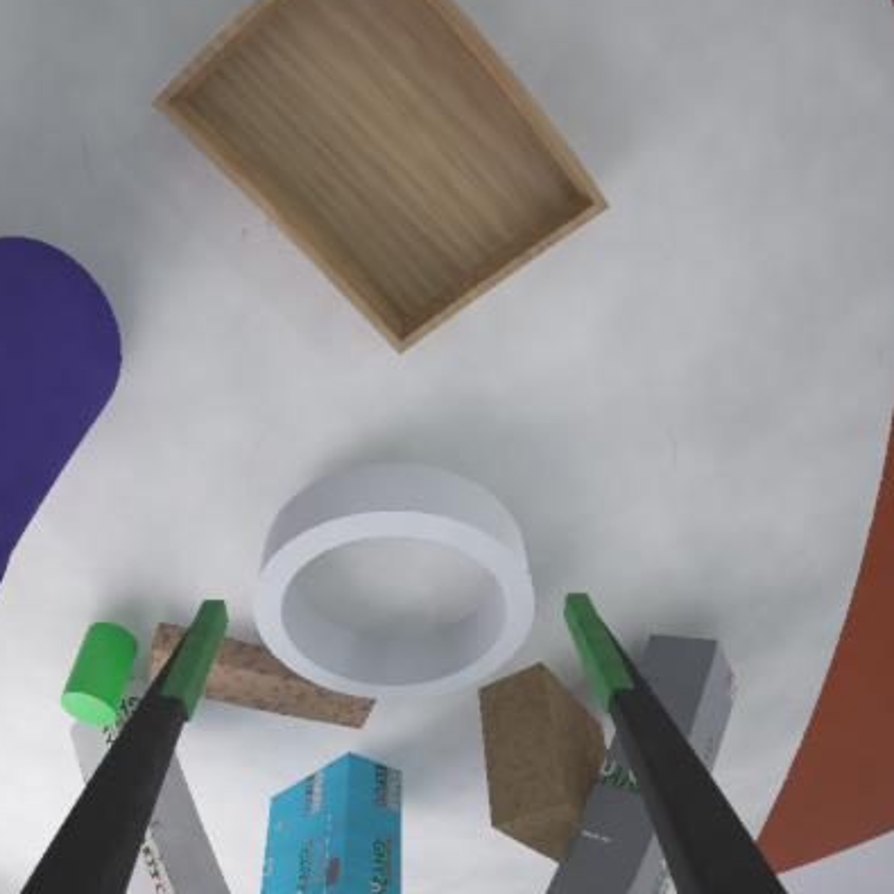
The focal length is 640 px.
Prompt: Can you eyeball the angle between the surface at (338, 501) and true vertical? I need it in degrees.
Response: 0°

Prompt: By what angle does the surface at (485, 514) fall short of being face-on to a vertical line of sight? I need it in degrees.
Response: 90°

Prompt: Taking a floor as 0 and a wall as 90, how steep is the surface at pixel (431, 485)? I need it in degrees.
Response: 90°

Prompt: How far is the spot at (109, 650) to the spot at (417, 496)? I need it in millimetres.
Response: 149 millimetres

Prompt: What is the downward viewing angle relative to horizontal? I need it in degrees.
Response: 56°

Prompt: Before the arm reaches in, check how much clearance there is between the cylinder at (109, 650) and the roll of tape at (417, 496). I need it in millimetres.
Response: 72 millimetres

